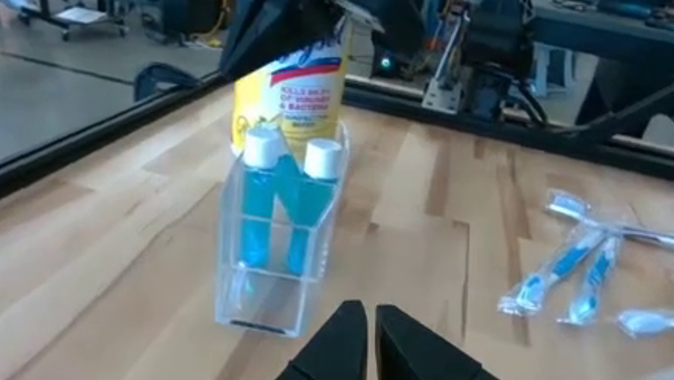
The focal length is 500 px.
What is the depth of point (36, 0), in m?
3.515
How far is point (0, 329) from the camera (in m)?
0.274
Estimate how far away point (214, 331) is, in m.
0.304
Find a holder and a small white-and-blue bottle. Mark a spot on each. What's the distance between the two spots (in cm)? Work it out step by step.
Holder: pixel (267, 292), depth ≈ 33.7 cm
Small white-and-blue bottle: pixel (323, 162), depth ≈ 32.1 cm
Difference in the image plane ≈ 9.3 cm
Depth difference = 33.7 − 32.1 = 1.6 cm
Distance = √(difference in the image plane² + depth difference²) = √(9.3² + 1.6²) = 9.4 cm
